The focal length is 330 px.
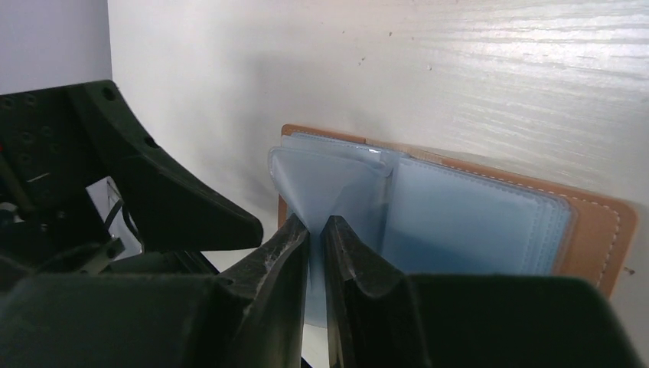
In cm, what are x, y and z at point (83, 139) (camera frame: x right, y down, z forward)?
(-12.5, -2.3, 17.1)

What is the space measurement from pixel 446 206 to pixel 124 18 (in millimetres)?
457

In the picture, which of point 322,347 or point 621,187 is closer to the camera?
point 621,187

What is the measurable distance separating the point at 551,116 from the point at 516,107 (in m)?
0.011

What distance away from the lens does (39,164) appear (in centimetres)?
15.1

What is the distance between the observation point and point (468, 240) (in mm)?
122

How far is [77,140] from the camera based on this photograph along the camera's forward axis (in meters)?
0.168

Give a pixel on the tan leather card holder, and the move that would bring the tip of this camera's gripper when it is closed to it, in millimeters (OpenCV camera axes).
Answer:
(605, 230), offset (87, -4, -52)

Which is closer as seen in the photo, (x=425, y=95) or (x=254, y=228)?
(x=425, y=95)

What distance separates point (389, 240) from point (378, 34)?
0.093 metres

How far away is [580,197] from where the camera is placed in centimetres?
10.3

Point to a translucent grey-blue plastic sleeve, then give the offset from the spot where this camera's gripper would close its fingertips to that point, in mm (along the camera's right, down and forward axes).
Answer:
(329, 180), offset (6, -19, -2)

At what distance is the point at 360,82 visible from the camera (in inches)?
6.29

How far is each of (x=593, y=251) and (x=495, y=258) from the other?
0.028 m

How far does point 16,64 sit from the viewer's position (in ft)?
1.419

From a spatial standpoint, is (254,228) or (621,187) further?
(254,228)

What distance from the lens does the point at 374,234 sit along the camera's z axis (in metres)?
0.152

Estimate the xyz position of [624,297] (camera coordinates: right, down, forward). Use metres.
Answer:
(0.089, 0.034, 0.096)

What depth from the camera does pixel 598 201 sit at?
0.327ft
